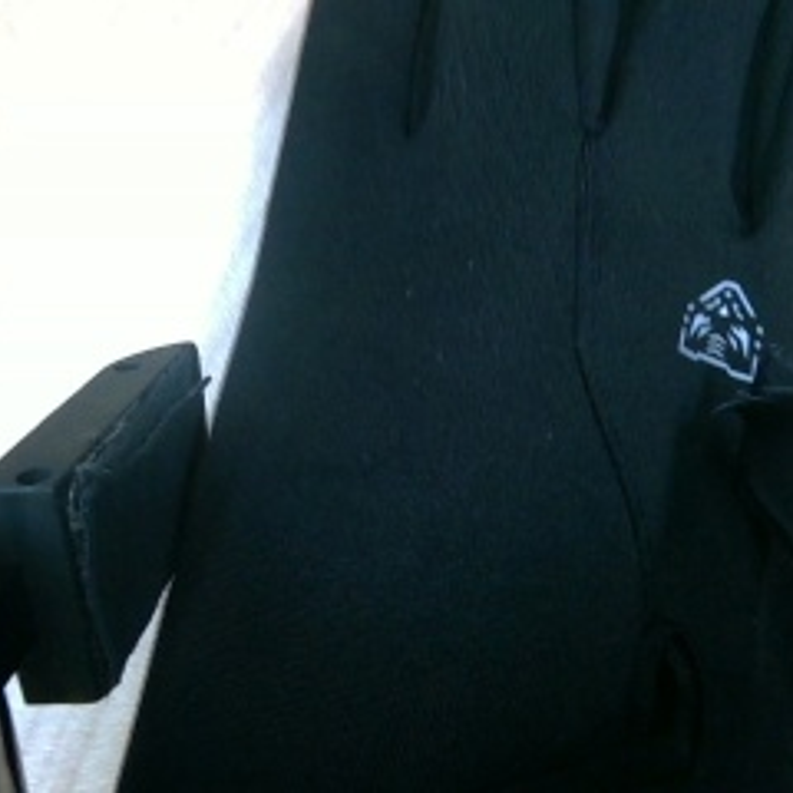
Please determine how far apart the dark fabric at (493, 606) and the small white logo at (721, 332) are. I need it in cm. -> 5.5cm
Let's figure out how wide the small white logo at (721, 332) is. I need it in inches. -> 0.5in
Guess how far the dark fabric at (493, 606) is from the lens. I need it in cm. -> 9.9cm
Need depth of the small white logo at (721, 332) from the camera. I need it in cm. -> 11.2cm
